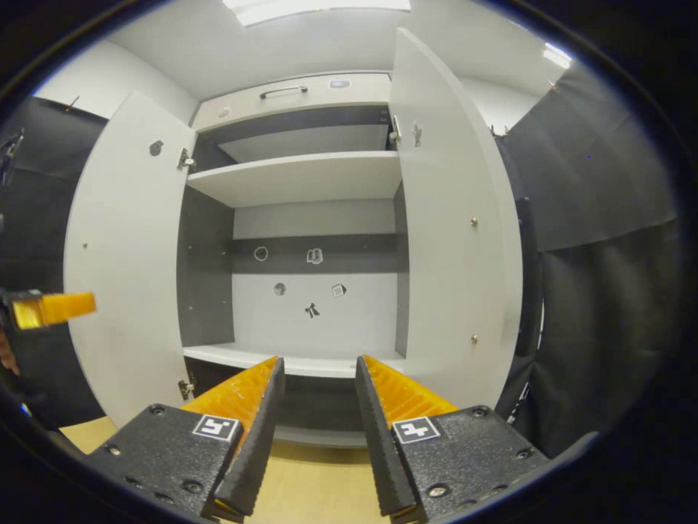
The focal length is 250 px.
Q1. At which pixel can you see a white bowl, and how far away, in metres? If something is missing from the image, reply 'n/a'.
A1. n/a

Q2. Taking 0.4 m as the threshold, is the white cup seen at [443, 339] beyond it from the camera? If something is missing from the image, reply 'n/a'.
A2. n/a

